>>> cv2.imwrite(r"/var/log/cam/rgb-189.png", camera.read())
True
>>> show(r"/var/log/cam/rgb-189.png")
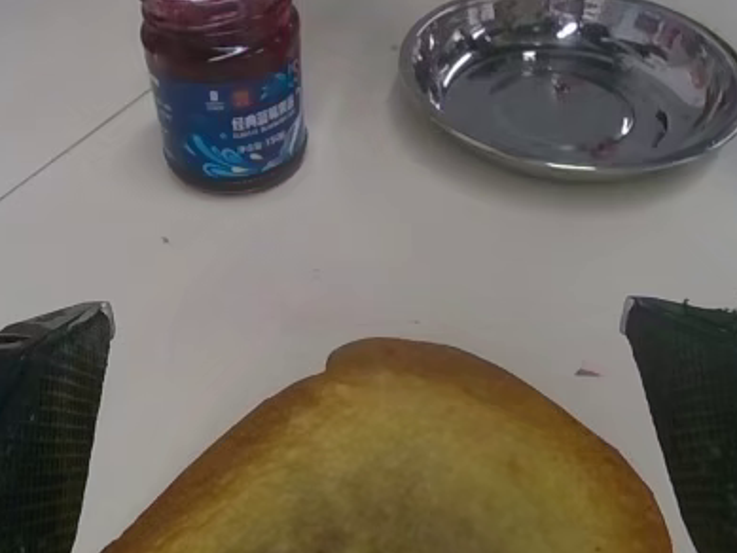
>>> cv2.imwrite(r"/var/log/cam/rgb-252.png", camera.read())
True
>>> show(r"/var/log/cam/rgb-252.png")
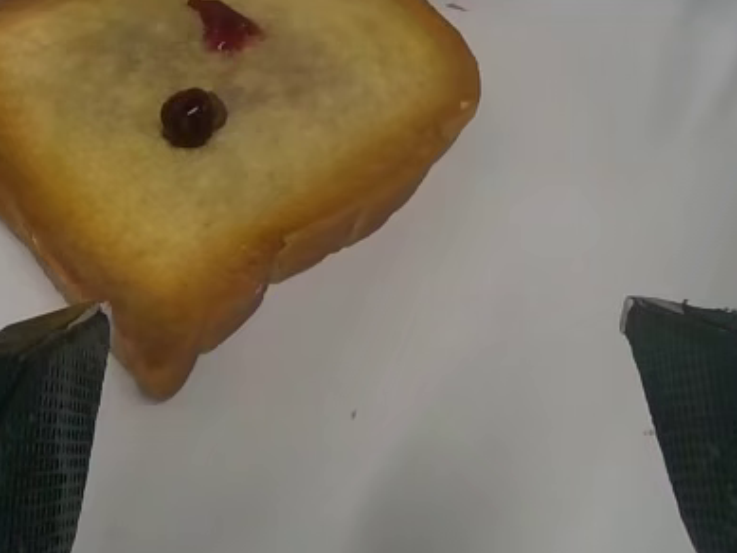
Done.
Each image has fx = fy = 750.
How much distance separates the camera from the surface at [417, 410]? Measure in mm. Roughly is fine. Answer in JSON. {"answer_mm": 172}
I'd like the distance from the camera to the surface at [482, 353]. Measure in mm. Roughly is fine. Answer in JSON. {"answer_mm": 184}
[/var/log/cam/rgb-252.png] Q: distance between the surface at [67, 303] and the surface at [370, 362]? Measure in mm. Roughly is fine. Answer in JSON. {"answer_mm": 70}
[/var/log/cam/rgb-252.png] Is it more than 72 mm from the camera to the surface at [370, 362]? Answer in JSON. {"answer": true}
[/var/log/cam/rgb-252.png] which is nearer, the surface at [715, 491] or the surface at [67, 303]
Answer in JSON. {"answer": "surface at [715, 491]"}
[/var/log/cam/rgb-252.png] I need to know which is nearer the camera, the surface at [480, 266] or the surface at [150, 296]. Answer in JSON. {"answer": "surface at [150, 296]"}
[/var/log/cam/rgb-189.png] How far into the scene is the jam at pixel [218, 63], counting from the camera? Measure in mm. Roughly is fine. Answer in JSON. {"answer_mm": 249}
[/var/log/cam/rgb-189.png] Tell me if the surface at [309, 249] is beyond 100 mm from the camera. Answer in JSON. {"answer": true}
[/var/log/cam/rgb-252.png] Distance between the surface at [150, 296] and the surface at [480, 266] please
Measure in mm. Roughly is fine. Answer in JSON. {"answer_mm": 87}
